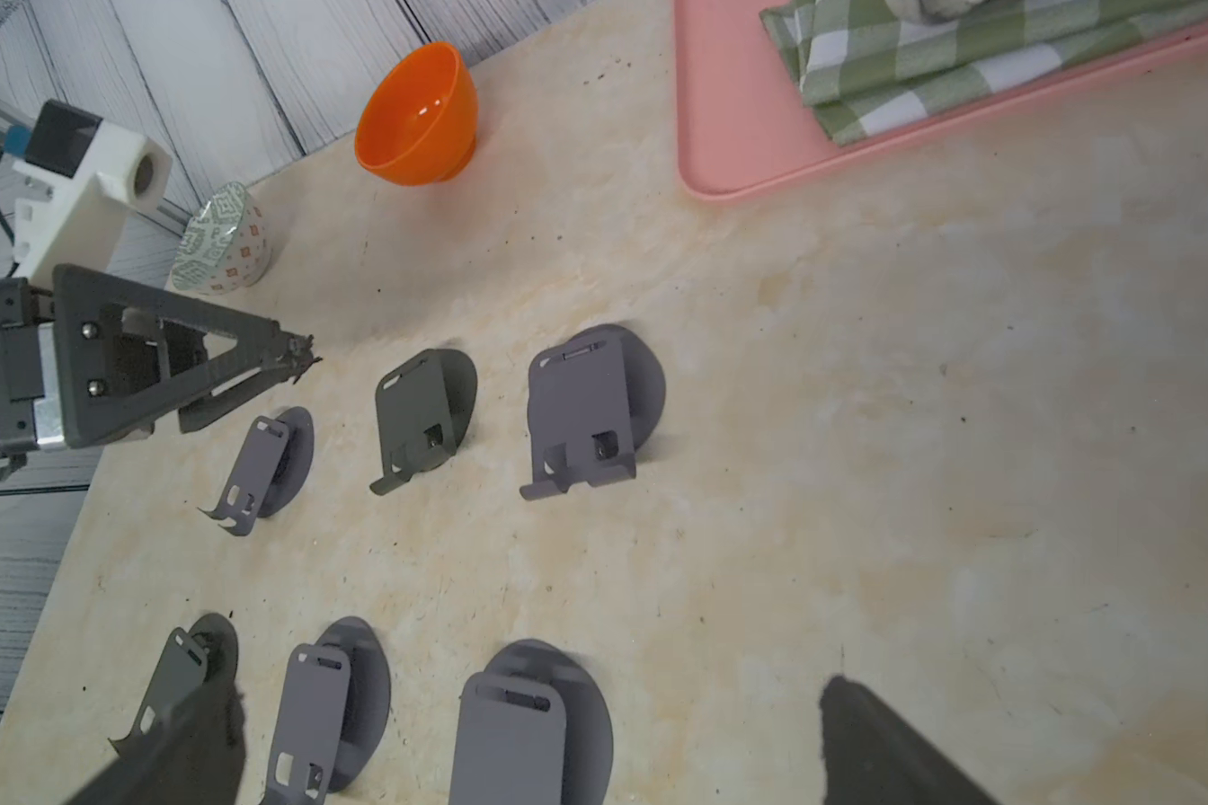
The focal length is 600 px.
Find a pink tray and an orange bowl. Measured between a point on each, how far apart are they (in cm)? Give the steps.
Pink tray: pixel (750, 142), depth ≈ 33.8 cm
Orange bowl: pixel (409, 156), depth ≈ 44.2 cm
Gap in the image plane ≈ 21.4 cm
Depth gap = 44.2 − 33.8 = 10.4 cm
Total distance = √(gap in the image plane² + depth gap²) = √(21.4² + 10.4²) = 23.8 cm
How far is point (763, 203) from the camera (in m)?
0.324
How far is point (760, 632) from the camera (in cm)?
25.0
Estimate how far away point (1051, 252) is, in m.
0.241
